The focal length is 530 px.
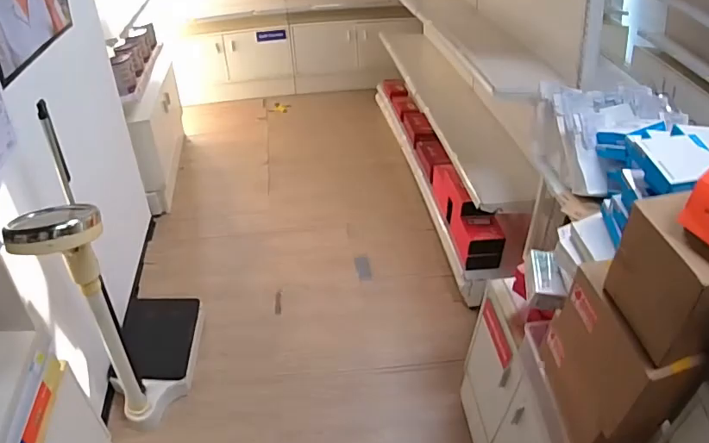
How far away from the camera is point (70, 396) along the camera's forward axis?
1.117 meters

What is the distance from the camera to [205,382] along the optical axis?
1.747 meters

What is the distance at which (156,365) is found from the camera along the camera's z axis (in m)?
1.639

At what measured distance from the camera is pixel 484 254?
2.035m

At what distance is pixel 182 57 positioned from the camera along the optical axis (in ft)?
10.782

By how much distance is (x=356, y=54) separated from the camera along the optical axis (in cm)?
385.5

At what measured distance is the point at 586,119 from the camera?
145.9 cm

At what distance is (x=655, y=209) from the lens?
750 mm

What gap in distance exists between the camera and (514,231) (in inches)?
86.83
